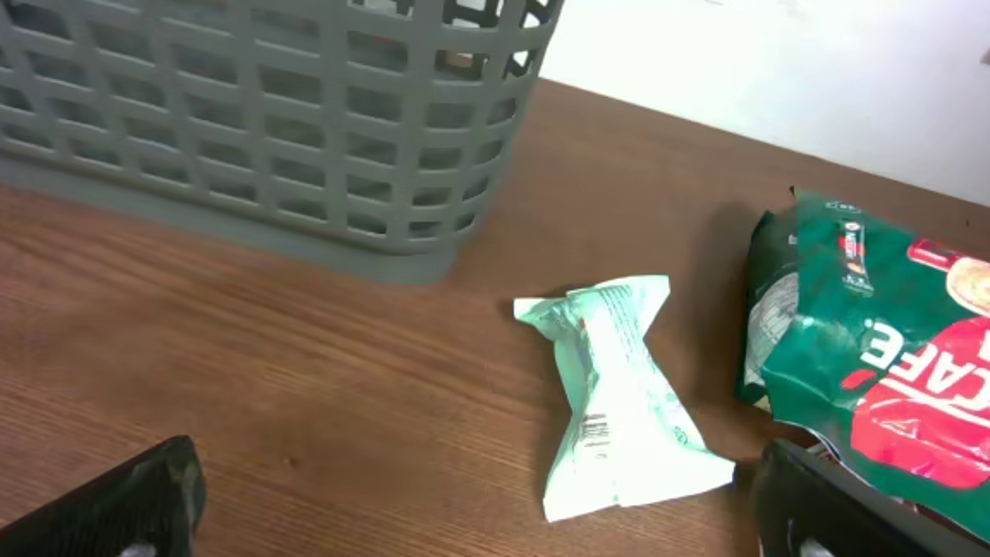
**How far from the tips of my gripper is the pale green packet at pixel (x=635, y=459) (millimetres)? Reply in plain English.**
Measured from the fingertips, the pale green packet at pixel (x=635, y=459) is 161 millimetres away.

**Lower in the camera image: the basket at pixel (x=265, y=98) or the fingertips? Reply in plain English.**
The fingertips are lower in the camera image.

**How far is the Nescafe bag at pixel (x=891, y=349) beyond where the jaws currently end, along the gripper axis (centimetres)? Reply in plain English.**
Along the gripper's pointing direction, the Nescafe bag at pixel (x=891, y=349) lies ahead of the fingertips by 15.5 centimetres.

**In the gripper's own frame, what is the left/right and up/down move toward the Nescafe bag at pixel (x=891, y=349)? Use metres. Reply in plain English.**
The sideways and vertical offset from the gripper's axis to the Nescafe bag at pixel (x=891, y=349) is 0.198 metres to the right and 0.079 metres down.

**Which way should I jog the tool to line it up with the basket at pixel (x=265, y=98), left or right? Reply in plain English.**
From the hand's current position, the basket at pixel (x=265, y=98) is to the left.

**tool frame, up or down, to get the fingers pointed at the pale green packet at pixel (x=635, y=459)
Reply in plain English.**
For pointing at the pale green packet at pixel (x=635, y=459), the required vertical shift in the end effector's frame is down.

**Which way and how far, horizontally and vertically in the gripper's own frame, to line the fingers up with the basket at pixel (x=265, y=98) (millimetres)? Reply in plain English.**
Aligning the claw with the basket at pixel (x=265, y=98) in the end effector's frame takes 94 millimetres to the left and 35 millimetres up.

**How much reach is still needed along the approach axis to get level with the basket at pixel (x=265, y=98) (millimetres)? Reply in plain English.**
Along the tool axis, the basket at pixel (x=265, y=98) sits beyond the tool tip by 177 millimetres.

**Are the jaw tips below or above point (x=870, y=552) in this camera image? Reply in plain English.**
The jaw tips appear above point (x=870, y=552) in the camera image.

